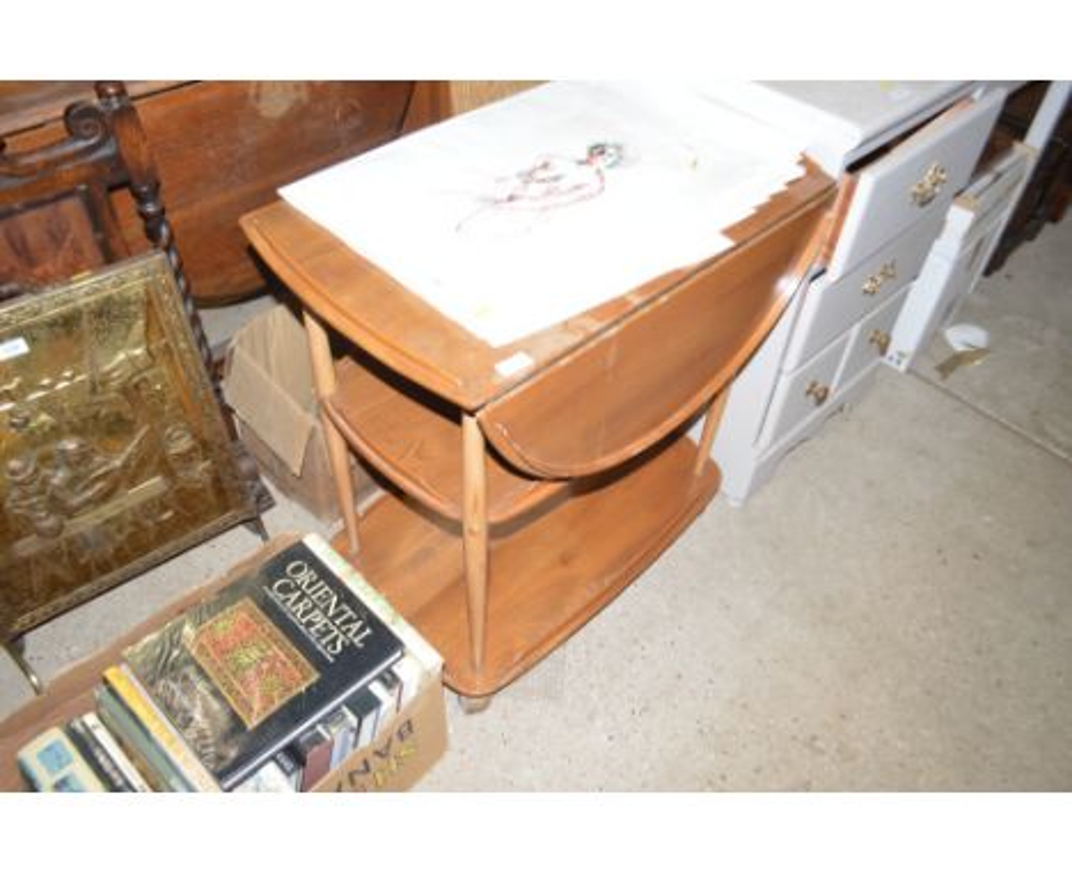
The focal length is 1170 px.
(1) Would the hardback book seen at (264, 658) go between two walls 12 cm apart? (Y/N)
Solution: N
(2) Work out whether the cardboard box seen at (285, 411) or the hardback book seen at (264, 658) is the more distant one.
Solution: the cardboard box
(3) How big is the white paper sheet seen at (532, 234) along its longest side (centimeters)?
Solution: 59.7 cm
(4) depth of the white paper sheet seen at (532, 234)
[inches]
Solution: 52.2 in
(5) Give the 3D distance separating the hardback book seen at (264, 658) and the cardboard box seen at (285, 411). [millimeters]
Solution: 458 mm
